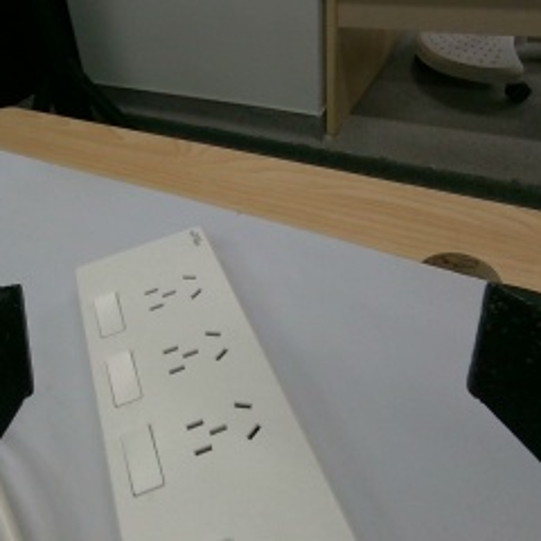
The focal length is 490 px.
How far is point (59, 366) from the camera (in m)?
0.286
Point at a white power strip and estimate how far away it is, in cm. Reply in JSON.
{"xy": [219, 479], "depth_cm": 20.1}
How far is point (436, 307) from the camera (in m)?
0.270
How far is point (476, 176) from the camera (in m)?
1.282
